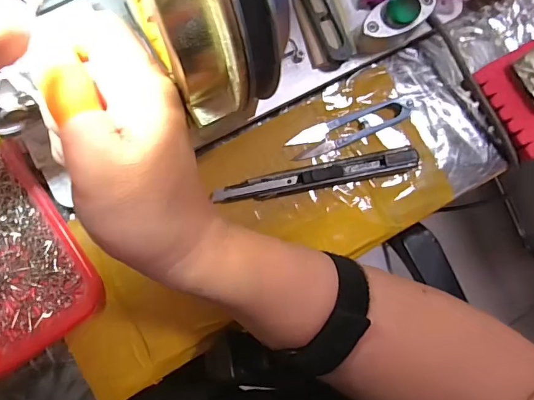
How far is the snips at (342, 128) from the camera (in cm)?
34.1
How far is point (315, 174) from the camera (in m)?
0.322
